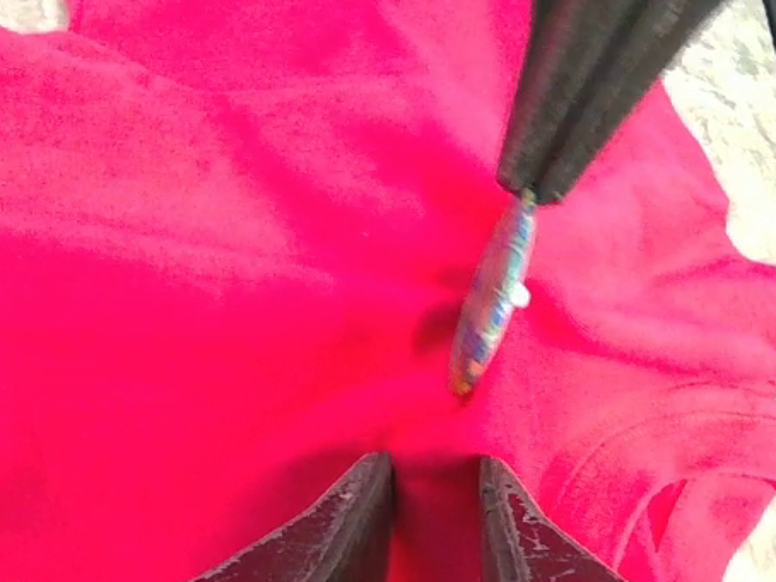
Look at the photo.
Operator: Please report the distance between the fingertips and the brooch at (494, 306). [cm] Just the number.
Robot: 3.6
